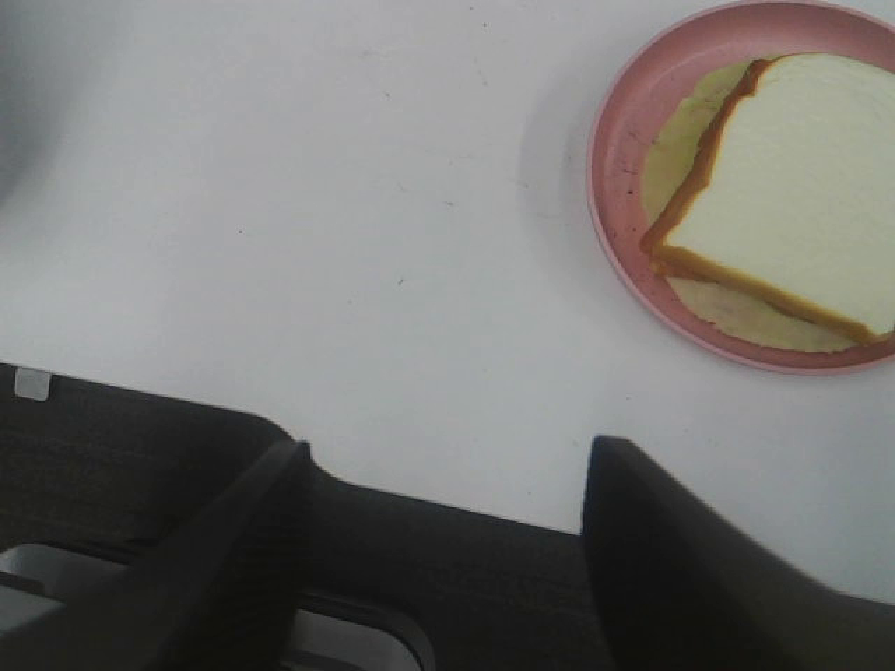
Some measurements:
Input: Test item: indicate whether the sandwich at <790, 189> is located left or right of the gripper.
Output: Right
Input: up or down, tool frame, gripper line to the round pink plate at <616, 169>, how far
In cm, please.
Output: 0.5 cm up
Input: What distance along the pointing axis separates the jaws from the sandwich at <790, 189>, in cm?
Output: 23.2 cm
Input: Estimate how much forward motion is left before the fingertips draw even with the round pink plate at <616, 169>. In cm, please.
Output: 29.5 cm
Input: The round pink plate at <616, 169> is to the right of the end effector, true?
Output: Yes
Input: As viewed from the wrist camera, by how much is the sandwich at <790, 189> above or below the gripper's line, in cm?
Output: 0.6 cm up
